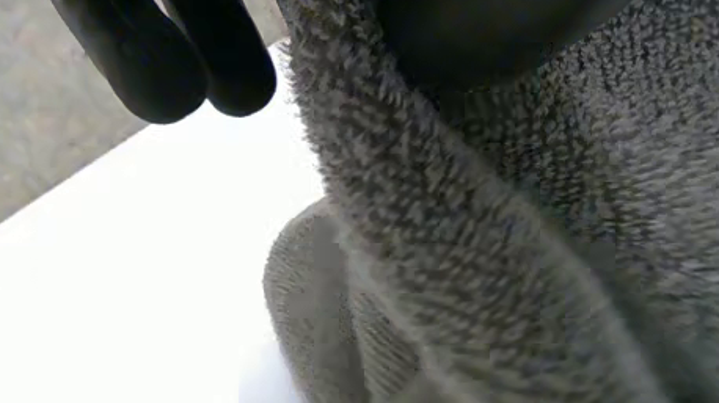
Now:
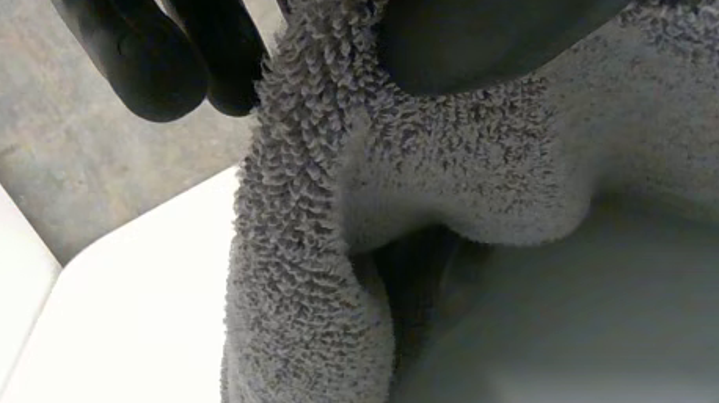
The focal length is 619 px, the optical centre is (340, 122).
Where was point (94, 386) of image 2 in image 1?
out of view
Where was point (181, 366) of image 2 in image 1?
out of view
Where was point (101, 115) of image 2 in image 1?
out of view
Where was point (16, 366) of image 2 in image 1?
out of view
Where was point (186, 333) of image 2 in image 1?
out of view
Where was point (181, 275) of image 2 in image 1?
out of view
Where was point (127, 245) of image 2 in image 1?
out of view
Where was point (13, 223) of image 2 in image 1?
out of view
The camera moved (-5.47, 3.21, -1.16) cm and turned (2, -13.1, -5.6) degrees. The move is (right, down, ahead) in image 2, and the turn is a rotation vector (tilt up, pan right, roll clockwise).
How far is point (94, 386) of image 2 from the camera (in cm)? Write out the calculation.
Match in image 1: out of view, so can't triangulate
Depth by eye ≈ 42.9 cm
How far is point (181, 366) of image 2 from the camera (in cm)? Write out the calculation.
Match in image 1: out of view, so can't triangulate
Depth by eye ≈ 40.0 cm
